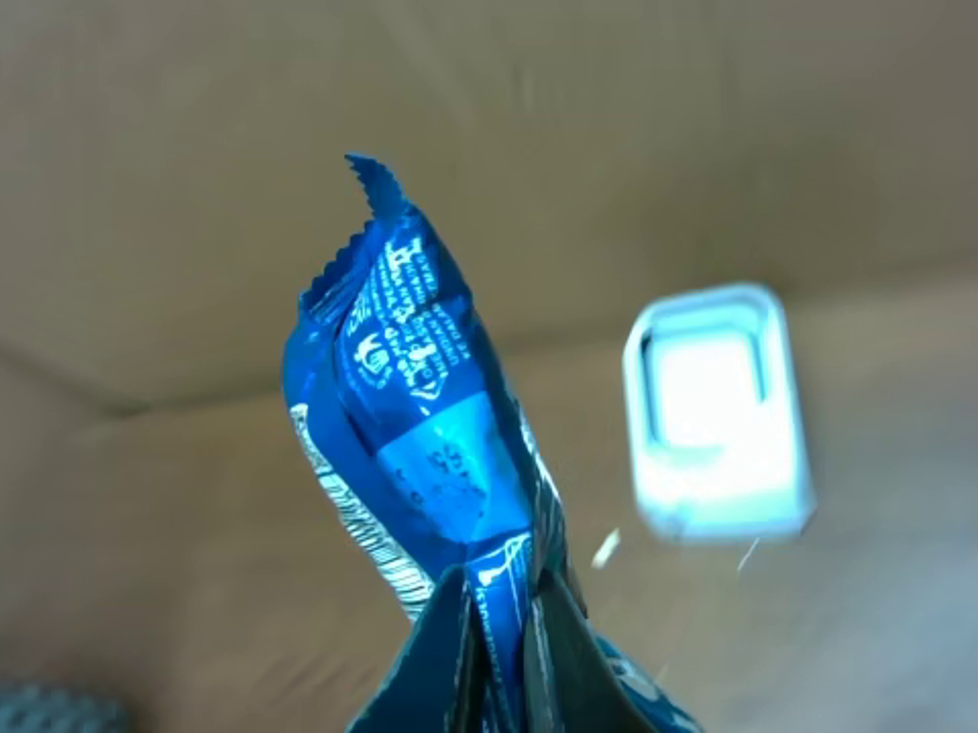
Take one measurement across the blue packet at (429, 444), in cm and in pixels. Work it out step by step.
Real size: about 3.0 cm
Edge pixels: (325, 490), (518, 407)
Size in pixels = sqrt((518 - 325)^2 + (490 - 407)^2) = 210 px
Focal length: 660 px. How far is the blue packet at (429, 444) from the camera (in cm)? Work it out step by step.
Distance = focal length * real size / size in pixels = 660 * 3.0 / 210 = 9.4 cm
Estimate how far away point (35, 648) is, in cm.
68.5
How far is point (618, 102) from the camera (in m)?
0.345
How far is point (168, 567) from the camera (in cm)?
64.7
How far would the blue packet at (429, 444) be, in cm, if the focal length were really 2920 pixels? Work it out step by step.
Distance = focal length * real size / size in pixels = 2920 * 3.0 / 210 = 41.7 cm
